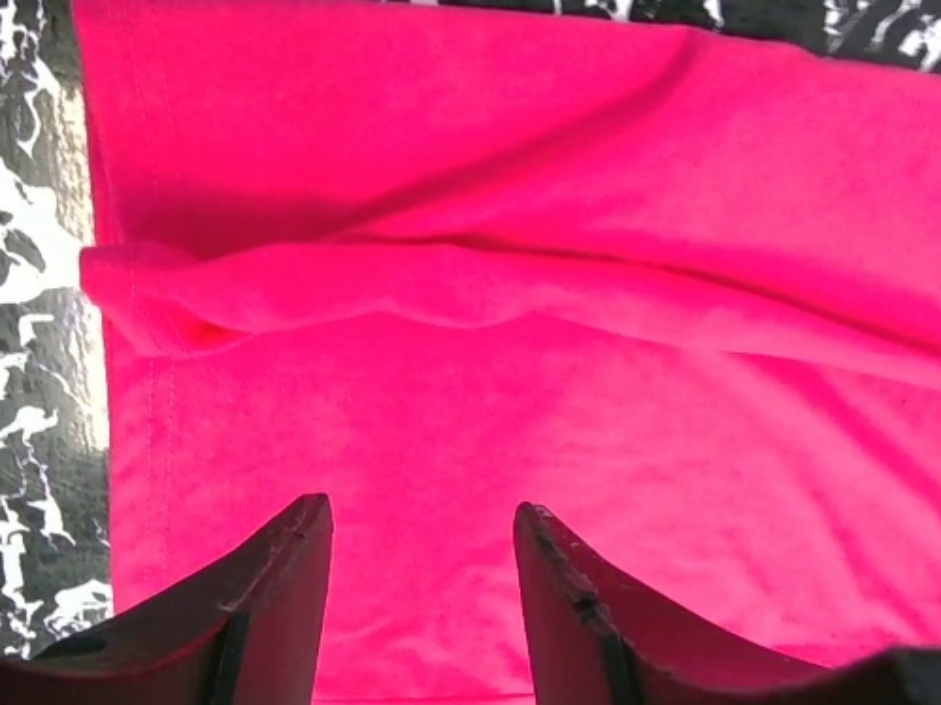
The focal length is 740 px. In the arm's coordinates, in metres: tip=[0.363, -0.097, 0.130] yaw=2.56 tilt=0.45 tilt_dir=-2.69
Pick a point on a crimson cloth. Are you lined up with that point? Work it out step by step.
Crimson cloth: at (679, 287)
Where the gripper would land: (345, 320)
Offset right in the picture ≈ 0.118 m
Offset up in the picture ≈ 0.008 m
Picture right, in the arm's axes = (cos(yaw), sin(yaw)) = (cos(2.56), sin(2.56)) = (-0.836, 0.549)
Picture up, in the arm's axes = (-sin(yaw), cos(yaw)) = (-0.549, -0.836)
Move = offset right × picture right + offset up × picture up = 0.118 × (-0.836, 0.549) + 0.008 × (-0.549, -0.836) = (-0.103, 0.058) m
New position = tip + move = (0.363, -0.097) + (-0.103, 0.058) = (0.260, -0.039) m
Length of the move = √((-0.103)² + 0.058²) = 0.118 m
Lined up (within 0.02 m)? 0.118 ≥ 0.02, so no
